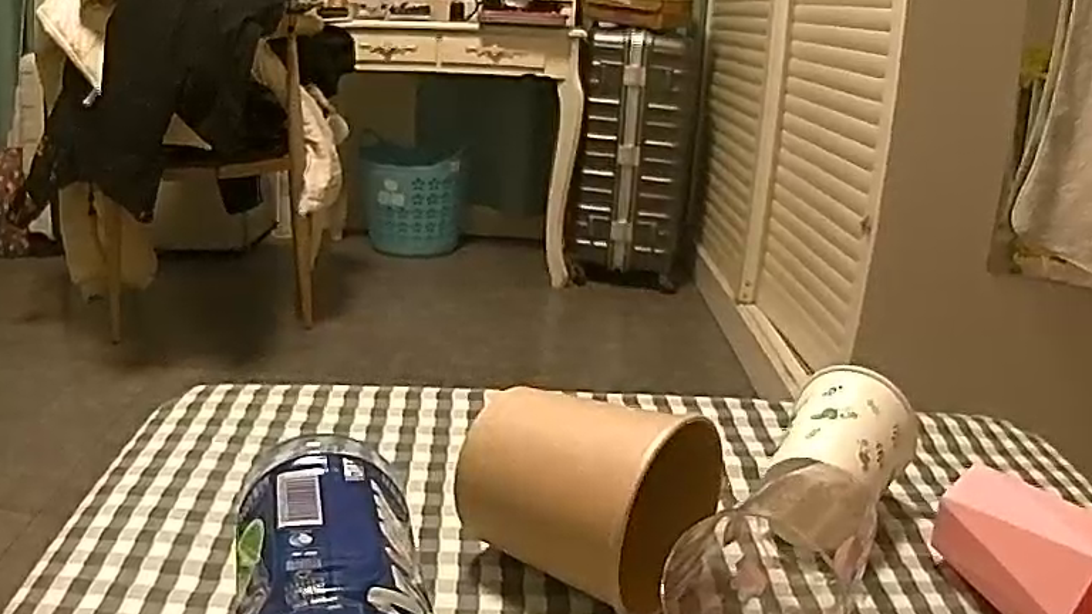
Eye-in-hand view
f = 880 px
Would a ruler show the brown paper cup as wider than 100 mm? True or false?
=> False
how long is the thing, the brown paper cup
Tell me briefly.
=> About 102 mm.
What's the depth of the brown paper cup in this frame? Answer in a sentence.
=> That's 330 mm.
